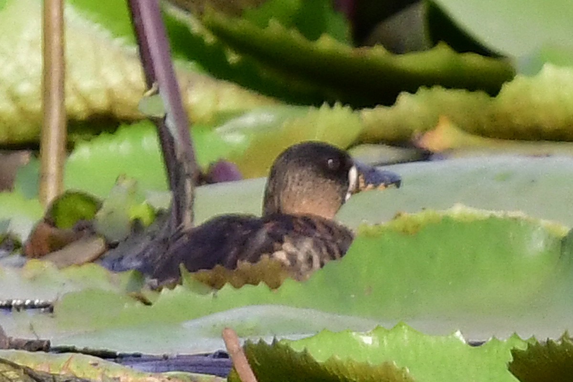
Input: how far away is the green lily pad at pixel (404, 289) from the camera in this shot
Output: The green lily pad at pixel (404, 289) sits about 38 in away.
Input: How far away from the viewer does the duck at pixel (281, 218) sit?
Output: About 44 in from the camera.
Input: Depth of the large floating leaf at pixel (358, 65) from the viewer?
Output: That's 56 in.
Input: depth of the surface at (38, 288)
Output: I'd estimate 41 in.
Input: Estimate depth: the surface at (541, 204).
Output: Estimated at 43 in.
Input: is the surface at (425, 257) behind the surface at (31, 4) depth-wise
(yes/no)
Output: No.
